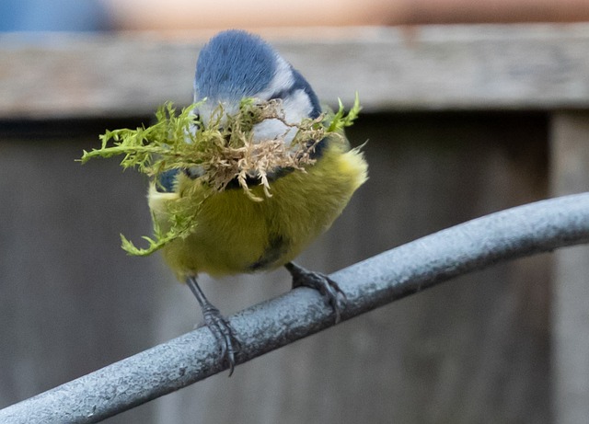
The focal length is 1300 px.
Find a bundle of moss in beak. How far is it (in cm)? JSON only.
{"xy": [215, 153], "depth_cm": 25.8}
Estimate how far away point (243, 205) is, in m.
0.301
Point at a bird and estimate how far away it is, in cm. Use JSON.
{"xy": [292, 189], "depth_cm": 30.5}
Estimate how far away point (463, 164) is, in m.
0.364
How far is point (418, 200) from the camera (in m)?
0.365
